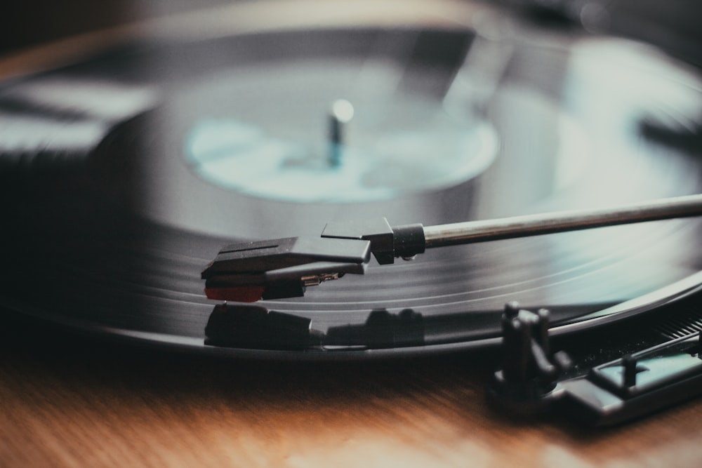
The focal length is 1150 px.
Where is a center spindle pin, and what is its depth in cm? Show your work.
Location: (338, 129)
Endpoints: (333, 166), (342, 99)
Apparent size = sqrt((342 - 333)**2 + (166 - 99)**2) = 68 px
True size ~ 2.0 cm
Distance = focal length * true size / apparent size = 1150 * 2.0 / 68 = 33.8 cm
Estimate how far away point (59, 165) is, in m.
0.316
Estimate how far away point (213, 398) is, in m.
0.239
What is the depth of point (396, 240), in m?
0.244
